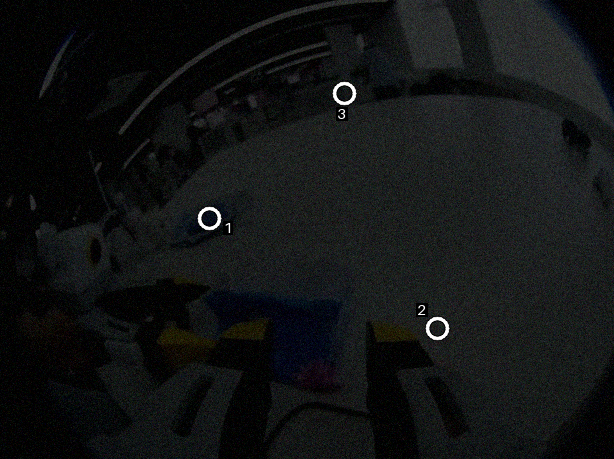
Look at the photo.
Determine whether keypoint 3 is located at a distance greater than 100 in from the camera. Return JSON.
{"answer": false}
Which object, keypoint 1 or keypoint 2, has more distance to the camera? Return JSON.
{"answer": "keypoint 1"}
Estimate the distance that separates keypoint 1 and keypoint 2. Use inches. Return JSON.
{"answer_in": 15.7}
